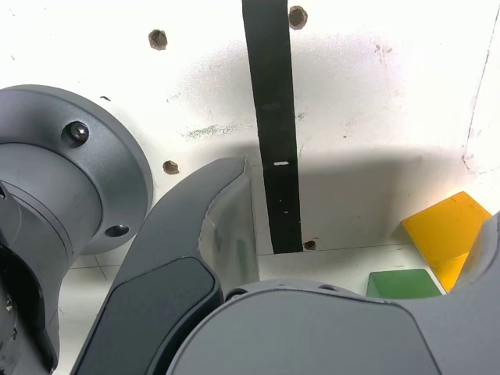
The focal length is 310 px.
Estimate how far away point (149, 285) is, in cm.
7.0
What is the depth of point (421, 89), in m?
0.15
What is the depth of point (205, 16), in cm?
13.4
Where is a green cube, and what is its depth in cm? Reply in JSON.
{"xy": [403, 283], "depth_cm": 20.4}
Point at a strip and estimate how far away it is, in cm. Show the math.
Position in the image: (276, 118)
Opposite edges: (257, 127), (294, 124)
Size in the image = √((294 - 257)² + (127 - 124)²) = 37 px
Real size ≈ 2.0 cm
Distance from the camera = focal length · real size / size in the image = 310 · 2.0 / 37 = 16.8 cm
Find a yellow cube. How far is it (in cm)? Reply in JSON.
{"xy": [446, 230], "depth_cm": 17.2}
